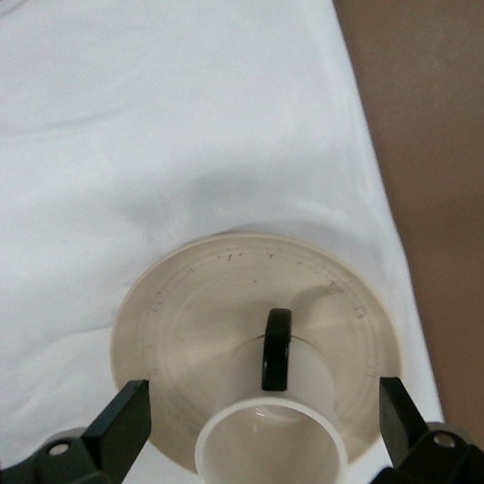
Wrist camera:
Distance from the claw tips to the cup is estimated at 20.0 cm.
